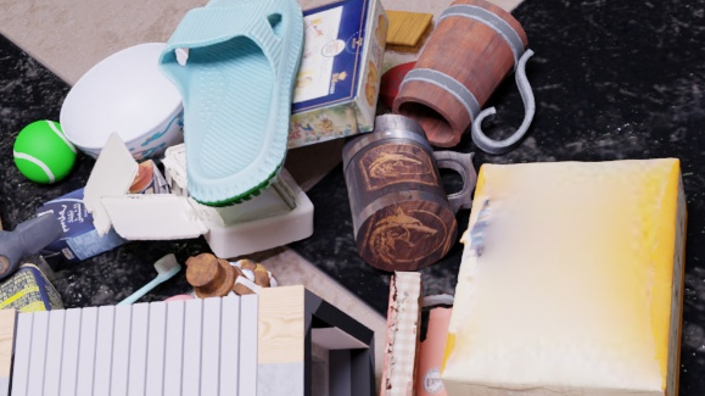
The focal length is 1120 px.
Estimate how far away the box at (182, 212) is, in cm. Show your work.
Opposite edges: (86, 182), (312, 228)
Physical size ≈ 20.2 cm
Size in the image = √((312 − 86)² + (228 − 182)²) = 231 px
Distance from the camera = focal length × physical size / size in the image = 1120 × 20.2 / 231 = 97.9 cm
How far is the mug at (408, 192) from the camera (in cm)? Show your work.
Opposite edges: (407, 116), (407, 271)
Physical size ≈ 12.7 cm
Size in the image = 271 − 116 = 155 px
Distance from the camera = focal length × physical size / size in the image = 1120 × 12.7 / 155 = 91.8 cm
